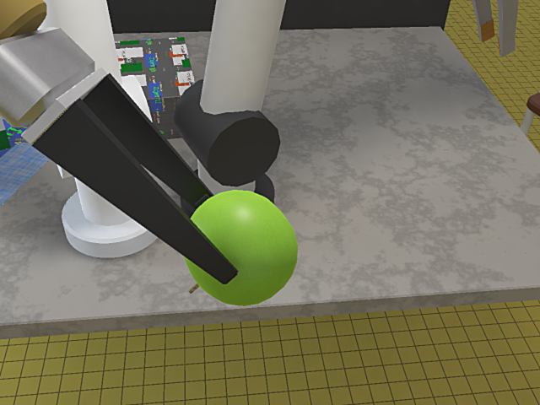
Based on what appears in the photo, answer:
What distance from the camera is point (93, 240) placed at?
0.756 meters

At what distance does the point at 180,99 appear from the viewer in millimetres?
778

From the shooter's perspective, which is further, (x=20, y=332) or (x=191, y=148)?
(x=191, y=148)

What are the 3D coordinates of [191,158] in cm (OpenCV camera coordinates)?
(-12.6, -7.2, 95.3)

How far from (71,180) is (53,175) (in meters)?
0.032

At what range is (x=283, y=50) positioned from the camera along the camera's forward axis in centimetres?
125.8

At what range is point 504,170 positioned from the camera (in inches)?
37.49

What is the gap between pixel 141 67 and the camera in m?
1.015

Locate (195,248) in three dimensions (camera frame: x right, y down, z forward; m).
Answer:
(-0.037, 0.023, 0.293)

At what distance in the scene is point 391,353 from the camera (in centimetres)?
156.6

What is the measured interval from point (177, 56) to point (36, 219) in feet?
1.298

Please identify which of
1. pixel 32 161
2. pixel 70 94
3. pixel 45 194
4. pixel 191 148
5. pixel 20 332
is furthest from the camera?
pixel 32 161

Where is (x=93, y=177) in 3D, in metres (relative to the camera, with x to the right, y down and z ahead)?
(-0.082, -0.011, 0.271)

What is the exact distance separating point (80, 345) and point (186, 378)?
30.6cm

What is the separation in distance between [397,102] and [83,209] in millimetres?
618

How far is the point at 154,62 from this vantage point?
1.028 meters

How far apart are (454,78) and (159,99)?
60.5 cm

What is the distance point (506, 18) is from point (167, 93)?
529 mm

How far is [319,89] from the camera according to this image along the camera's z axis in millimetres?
1133

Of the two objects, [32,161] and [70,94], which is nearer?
[70,94]

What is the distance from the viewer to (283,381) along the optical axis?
1493mm

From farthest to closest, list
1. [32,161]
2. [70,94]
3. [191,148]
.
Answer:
[32,161], [191,148], [70,94]
